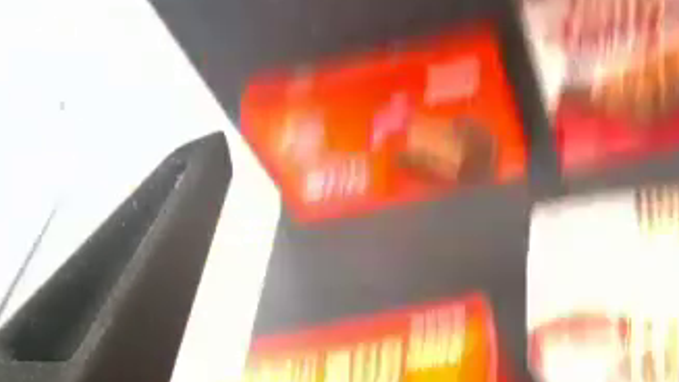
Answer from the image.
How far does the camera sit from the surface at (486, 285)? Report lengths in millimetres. roughly 404 millimetres
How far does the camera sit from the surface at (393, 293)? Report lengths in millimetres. roughly 430 millimetres
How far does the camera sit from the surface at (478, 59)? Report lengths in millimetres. roughly 427 millimetres
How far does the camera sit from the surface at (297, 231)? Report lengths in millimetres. roughly 505 millimetres
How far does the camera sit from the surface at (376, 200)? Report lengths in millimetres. roughly 495 millimetres
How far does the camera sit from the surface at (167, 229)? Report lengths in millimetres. roughly 104 millimetres
